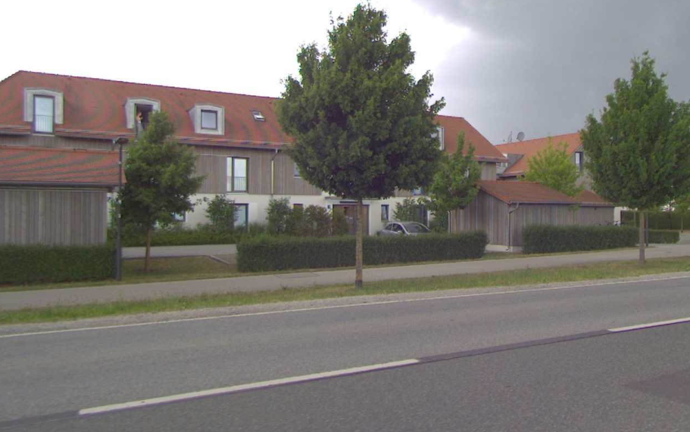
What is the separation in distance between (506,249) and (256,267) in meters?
12.6

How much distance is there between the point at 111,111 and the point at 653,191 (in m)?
29.1

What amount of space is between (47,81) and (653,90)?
32892 millimetres

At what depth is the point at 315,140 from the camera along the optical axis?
1318cm

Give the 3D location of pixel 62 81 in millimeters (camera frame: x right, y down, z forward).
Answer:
(-17407, -7988, 34390)

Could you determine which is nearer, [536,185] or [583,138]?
[583,138]

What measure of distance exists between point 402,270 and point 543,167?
54.3 ft

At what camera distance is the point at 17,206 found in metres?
16.9

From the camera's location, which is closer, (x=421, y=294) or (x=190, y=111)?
(x=421, y=294)

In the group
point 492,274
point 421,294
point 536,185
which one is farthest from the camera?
point 536,185

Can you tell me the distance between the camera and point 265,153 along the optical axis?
35734 millimetres

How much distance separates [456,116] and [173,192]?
33.2 m

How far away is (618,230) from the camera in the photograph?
27.8m

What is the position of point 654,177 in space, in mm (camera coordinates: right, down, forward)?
(10970, -1290, 18583)

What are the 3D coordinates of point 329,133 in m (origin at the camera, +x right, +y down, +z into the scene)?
(-0.37, -1.87, 12.87)

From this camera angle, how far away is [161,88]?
1462 inches

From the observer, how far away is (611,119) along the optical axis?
1935 cm

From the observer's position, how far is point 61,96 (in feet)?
107

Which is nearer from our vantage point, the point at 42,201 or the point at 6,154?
the point at 42,201

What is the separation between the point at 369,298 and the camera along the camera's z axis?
10.1m

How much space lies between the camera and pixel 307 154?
13713 millimetres

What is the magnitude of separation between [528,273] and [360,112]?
22.8ft

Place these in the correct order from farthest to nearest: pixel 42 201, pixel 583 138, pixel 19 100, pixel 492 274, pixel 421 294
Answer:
pixel 19 100 > pixel 583 138 > pixel 42 201 > pixel 492 274 > pixel 421 294
